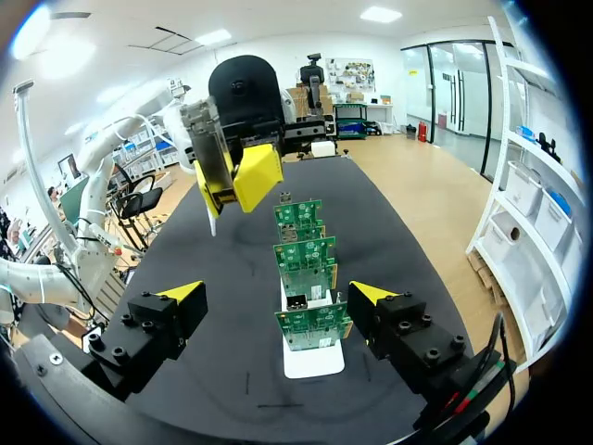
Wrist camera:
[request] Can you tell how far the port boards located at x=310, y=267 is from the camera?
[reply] 0.7 ft from the camera.
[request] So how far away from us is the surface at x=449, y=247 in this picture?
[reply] 3.6 ft, roughly.
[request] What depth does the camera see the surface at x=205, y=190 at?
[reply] About 0.3 ft.
